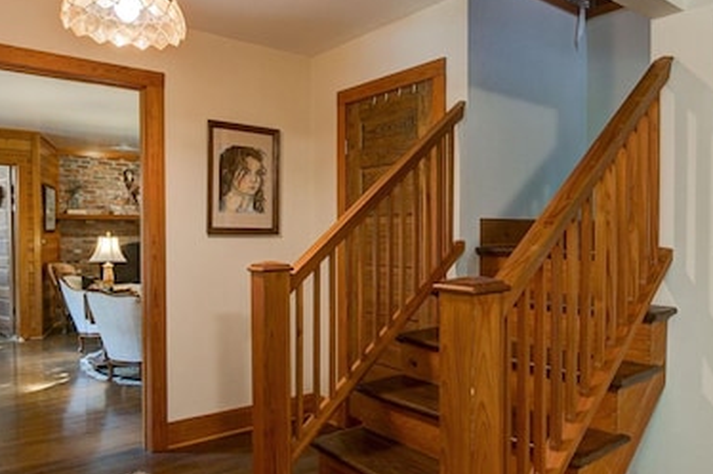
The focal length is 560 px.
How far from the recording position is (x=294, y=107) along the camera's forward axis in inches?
151

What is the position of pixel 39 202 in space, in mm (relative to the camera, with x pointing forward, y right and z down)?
(7093, -3862, -420)

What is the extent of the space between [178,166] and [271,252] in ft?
2.68

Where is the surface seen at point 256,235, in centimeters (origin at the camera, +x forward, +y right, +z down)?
(371, -65, -1)

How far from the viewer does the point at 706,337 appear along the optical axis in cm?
204

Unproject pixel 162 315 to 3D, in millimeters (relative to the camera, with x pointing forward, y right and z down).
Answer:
(3309, -1112, 453)

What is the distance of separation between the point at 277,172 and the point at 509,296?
2.64m

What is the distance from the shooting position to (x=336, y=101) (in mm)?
3672

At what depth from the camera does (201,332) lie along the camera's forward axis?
136 inches

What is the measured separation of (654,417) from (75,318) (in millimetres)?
5801

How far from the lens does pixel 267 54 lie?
372 cm

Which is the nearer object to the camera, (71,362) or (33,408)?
(33,408)

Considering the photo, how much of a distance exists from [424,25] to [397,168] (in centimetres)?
96

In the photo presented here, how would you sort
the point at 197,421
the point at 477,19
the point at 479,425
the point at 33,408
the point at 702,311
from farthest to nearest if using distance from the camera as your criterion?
the point at 33,408 → the point at 197,421 → the point at 477,19 → the point at 702,311 → the point at 479,425

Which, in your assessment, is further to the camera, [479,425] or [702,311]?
[702,311]

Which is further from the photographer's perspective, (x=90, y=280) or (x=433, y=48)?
(x=90, y=280)

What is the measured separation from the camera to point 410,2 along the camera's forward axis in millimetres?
2953

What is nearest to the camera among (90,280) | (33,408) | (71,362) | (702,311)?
(702,311)

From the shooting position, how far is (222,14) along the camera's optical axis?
3.15 meters

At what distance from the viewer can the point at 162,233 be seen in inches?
131

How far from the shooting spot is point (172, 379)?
335cm

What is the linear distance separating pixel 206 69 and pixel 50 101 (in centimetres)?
281

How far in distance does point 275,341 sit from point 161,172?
161 centimetres
